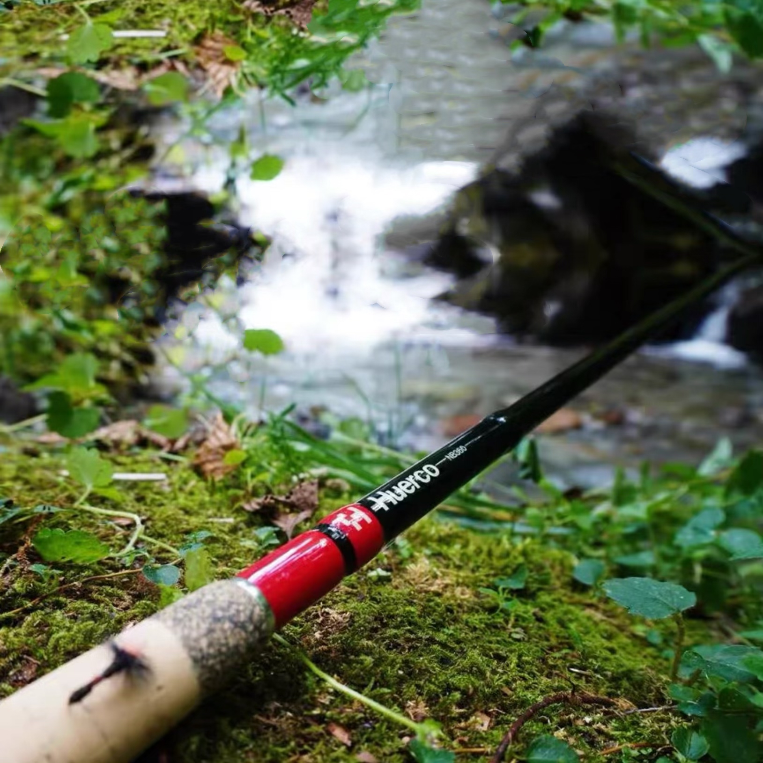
What's the z-distance of the speckled foam grip at <219, 629> from the camera? (in inches) Just the number.

12.5

Guess how far the green leaf at <649, 596> is from the lens. (in inches) Just the number.

14.4

Tell me the distance from the viewpoint to the spot at pixel <194, 77>. (in inches) Just the number.

21.2

How far are the spot at pixel <596, 605> and the speckled foam grip at <219, 629> from each other? (in inches) Just the number.

8.0

At what distance from the camera does the small plant stem at <354, 692> appear? (in inches) Just the number.

13.8

How far is the spot at pixel <279, 648> from where the picture was taken? (in inches) Just the number.

14.1

